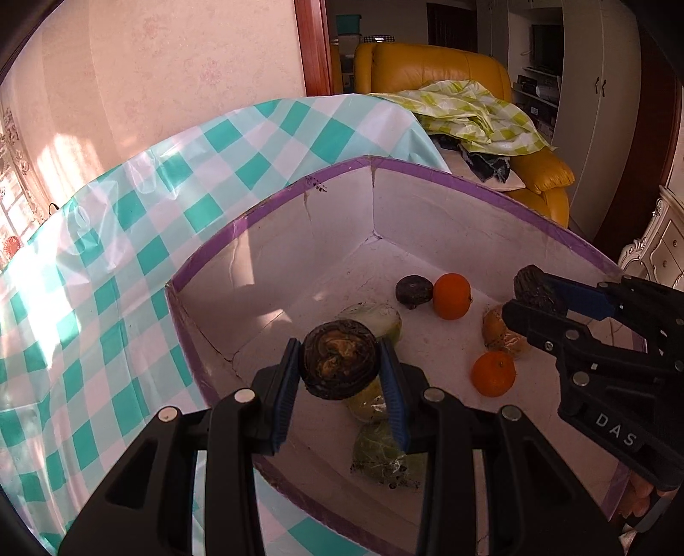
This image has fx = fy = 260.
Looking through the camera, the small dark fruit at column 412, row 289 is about 25.4cm away.
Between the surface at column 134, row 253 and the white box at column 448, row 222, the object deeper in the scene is the surface at column 134, row 253.
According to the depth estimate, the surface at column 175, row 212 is 38.1cm from the camera.
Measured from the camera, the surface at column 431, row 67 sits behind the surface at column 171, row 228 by 48.8cm.
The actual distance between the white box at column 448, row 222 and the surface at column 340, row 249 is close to 12.8cm.
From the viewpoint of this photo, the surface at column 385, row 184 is 27.5cm away.
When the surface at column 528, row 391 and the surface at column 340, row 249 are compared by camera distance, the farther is the surface at column 340, row 249.
